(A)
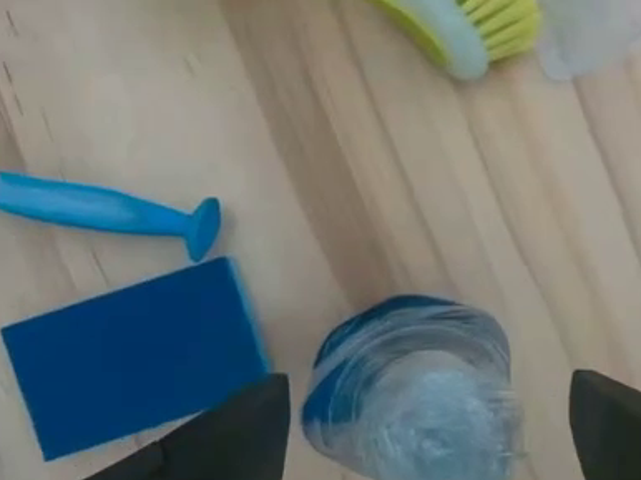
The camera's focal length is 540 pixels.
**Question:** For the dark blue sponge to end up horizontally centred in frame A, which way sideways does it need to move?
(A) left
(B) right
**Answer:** (B) right

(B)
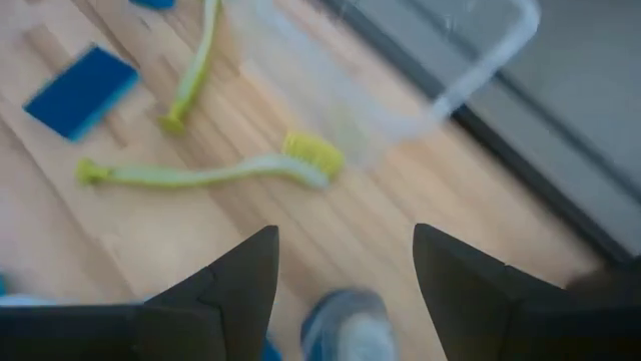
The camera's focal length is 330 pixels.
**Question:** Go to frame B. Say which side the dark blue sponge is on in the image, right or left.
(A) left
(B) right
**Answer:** (A) left

